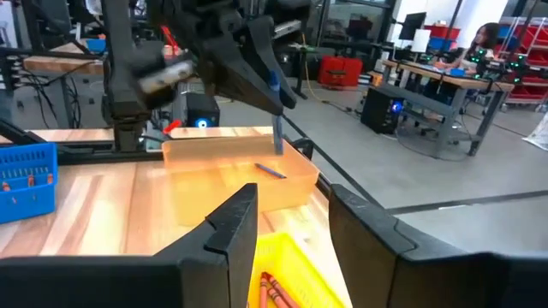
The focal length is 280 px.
fingertips → the yellow bin located at 282,260 = 28.0 cm
